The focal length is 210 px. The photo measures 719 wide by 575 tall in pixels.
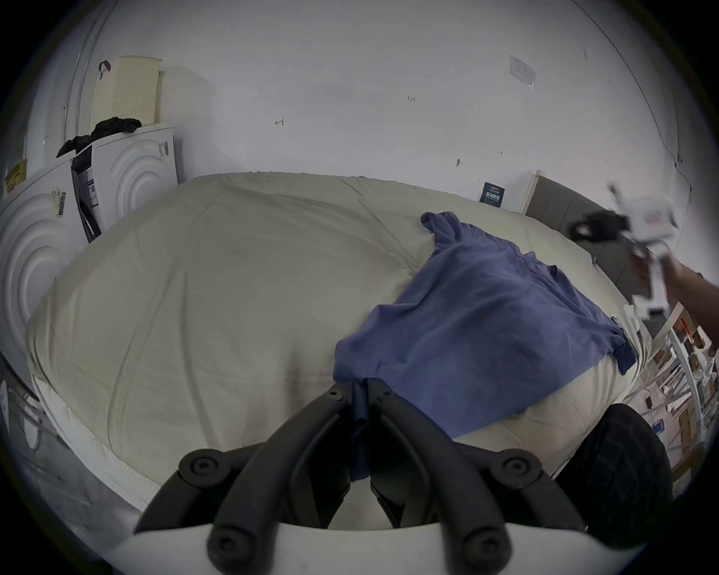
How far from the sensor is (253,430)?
0.132m

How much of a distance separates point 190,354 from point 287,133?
1.108 meters

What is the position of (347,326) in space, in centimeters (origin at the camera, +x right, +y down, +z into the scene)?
(-1.3, 4.2, 22.8)

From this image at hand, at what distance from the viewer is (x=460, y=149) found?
93.9 centimetres

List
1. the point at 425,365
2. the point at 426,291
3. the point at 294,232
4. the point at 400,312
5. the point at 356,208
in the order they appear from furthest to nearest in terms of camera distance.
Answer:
the point at 356,208 → the point at 294,232 → the point at 426,291 → the point at 400,312 → the point at 425,365

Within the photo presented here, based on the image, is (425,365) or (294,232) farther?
(294,232)

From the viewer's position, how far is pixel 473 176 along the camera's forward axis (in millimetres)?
1038

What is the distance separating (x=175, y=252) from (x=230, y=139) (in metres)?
0.975

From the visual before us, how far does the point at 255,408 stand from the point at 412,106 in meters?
1.258

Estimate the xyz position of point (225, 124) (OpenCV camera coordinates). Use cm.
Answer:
(-70.9, -87.3, 75.5)

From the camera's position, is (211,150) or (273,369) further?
(211,150)

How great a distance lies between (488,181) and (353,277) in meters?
1.280

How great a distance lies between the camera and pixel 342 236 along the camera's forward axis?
1.244 feet

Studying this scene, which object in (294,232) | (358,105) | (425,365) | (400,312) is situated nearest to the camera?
(425,365)

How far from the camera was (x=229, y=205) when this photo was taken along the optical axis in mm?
458

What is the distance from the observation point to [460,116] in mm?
815

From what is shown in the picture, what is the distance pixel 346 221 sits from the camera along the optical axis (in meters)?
0.435

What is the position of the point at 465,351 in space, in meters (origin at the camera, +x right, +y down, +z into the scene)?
(0.104, 0.063, 0.188)

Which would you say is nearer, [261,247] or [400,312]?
[400,312]

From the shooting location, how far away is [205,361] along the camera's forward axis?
0.545 feet

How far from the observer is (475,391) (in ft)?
0.531

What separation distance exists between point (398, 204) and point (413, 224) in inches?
6.40

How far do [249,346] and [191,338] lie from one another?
72mm
